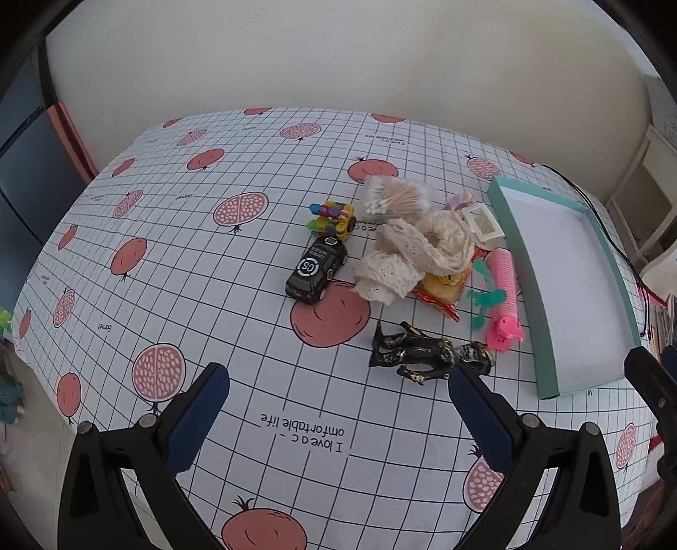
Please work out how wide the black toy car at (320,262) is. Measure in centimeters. 3.4 cm
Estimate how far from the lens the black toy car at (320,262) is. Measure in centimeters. 22.3 cm
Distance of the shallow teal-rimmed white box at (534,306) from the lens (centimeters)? 20.9 cm
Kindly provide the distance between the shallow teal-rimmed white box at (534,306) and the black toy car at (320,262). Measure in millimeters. 219 mm
